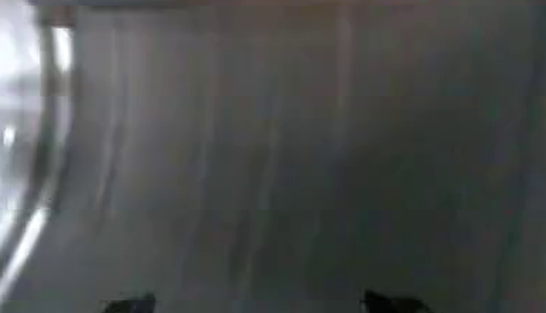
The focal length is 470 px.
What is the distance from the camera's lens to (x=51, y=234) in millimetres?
482

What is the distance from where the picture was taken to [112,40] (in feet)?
1.496

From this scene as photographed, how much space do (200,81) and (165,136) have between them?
0.222 feet

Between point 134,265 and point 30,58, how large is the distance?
0.791 feet

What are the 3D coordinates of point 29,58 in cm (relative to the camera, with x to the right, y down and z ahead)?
(-25.4, -10.2, 46.7)

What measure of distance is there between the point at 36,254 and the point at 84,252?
6.6 centimetres

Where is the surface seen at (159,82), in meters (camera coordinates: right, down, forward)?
(-0.111, -0.071, 0.447)

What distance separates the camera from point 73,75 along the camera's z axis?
1.585 ft

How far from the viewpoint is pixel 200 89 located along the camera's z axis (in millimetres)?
431

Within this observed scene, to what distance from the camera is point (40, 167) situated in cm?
48.7

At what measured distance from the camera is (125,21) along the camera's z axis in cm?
44.4

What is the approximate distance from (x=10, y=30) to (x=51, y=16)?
0.141ft

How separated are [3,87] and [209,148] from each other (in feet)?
0.738

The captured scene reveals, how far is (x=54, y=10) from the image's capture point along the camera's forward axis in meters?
0.462

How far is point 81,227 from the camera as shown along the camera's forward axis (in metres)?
0.473

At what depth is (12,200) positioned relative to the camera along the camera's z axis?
47.7 cm

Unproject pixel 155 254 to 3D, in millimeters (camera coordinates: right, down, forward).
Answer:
(-111, 91, 429)
